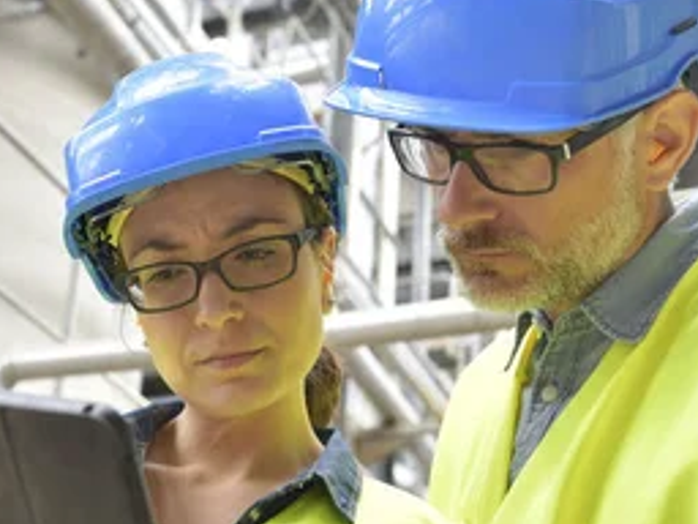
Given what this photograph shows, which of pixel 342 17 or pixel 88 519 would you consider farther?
pixel 342 17

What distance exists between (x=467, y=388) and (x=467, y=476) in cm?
14

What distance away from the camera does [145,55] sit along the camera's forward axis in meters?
4.40

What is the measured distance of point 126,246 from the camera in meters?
1.32

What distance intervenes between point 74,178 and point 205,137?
6.1 inches

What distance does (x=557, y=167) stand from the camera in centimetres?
106

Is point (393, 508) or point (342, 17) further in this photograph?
point (342, 17)

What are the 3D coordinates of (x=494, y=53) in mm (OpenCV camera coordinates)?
(120, -173, 1055)

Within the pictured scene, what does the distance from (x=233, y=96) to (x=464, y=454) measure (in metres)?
0.44

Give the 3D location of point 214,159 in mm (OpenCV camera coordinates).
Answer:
(-137, -104, 1270)

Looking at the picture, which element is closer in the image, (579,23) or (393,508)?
(579,23)

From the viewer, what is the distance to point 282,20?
6669 millimetres

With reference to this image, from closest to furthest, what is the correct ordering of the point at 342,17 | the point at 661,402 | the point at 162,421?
the point at 661,402 < the point at 162,421 < the point at 342,17

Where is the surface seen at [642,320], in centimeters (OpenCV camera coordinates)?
(24, 5, 105)

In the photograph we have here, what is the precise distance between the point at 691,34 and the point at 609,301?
24 centimetres

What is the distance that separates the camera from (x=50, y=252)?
4997mm

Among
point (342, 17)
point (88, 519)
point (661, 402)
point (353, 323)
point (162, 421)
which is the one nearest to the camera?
point (88, 519)

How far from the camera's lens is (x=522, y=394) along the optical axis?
1.23 m

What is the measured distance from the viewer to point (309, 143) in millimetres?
1326

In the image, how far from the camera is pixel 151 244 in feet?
4.22

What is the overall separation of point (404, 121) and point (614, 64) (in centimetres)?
18

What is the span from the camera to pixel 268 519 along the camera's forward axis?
4.10ft

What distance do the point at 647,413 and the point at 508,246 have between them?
188 mm
